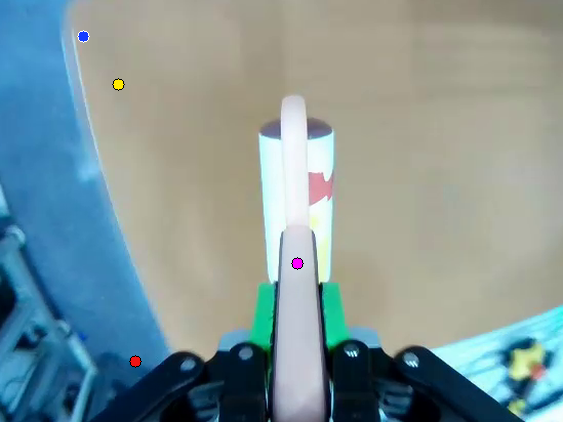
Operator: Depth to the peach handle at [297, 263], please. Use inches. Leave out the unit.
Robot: 5.5
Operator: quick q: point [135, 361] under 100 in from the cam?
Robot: Yes
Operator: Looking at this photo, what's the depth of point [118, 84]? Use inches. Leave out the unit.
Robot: 14.0
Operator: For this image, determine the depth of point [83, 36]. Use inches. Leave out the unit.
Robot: 12.9
